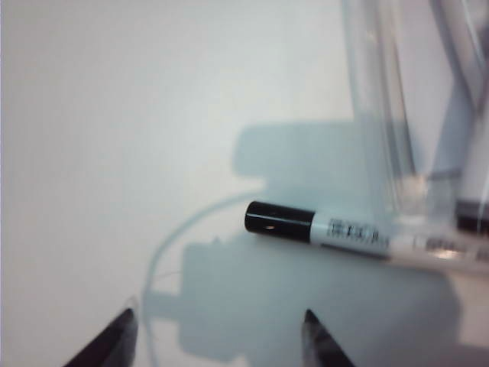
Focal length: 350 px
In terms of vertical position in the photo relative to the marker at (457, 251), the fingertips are further down.
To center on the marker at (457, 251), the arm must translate right.
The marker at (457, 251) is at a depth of 5 in.
